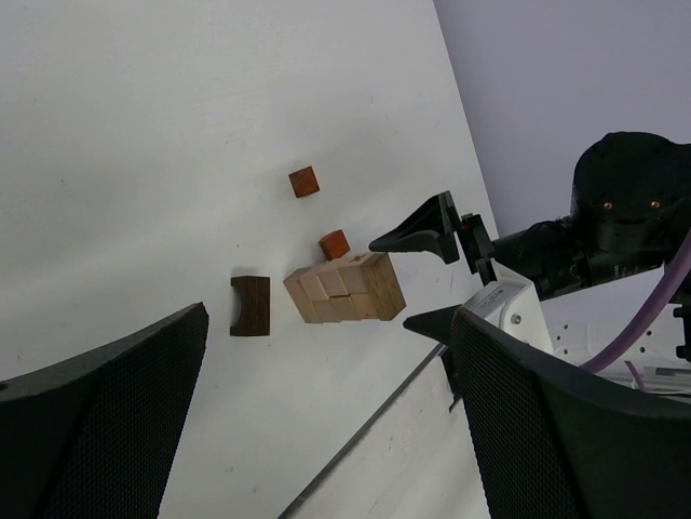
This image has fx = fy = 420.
Input: In image terms, is the reddish-brown block at (x=303, y=181) left of the end effector? Write 1 for yes and 0 for no.
Output: 1
Input: I need the approach-axis distance from the fingertips to the reddish-brown block at (x=303, y=181). (Unit: cm)
Output: 30.1 centimetres.
